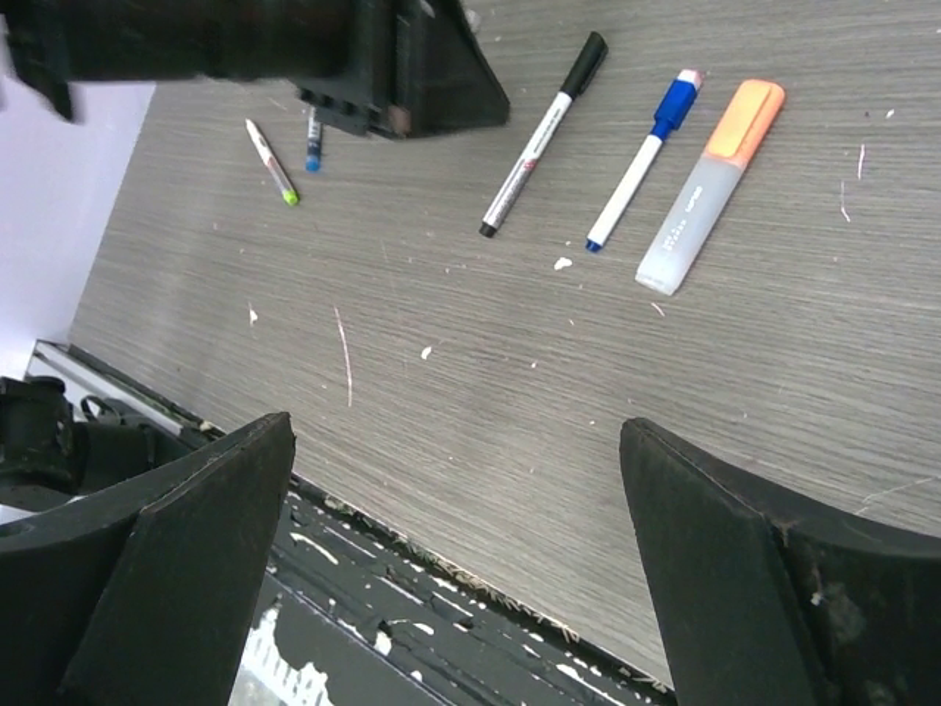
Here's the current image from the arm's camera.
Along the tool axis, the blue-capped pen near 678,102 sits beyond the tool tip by 9 inches.
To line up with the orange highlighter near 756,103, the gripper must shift right.
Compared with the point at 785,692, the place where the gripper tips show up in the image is higher.
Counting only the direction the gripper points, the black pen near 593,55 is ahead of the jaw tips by 11 inches.
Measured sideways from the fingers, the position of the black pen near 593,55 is 3 inches right.
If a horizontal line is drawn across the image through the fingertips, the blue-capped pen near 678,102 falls above it.
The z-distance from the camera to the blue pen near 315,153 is 19 inches.
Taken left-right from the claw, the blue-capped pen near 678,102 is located 5 inches right.
